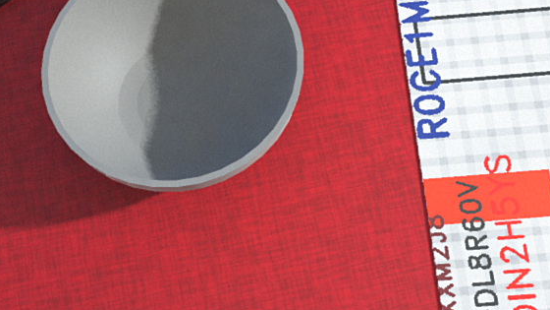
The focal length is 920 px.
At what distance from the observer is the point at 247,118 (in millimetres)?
447

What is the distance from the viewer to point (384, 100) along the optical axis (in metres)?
0.456

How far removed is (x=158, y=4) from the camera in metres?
0.455

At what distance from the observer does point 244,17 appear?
1.476 ft

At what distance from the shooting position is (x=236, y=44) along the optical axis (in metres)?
0.458

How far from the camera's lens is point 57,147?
45.2cm

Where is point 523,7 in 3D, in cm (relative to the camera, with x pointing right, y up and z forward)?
(12.7, 7.5, 47.1)

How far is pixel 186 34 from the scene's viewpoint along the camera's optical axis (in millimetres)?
463

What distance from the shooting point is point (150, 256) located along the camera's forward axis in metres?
0.432

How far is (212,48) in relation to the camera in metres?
0.463
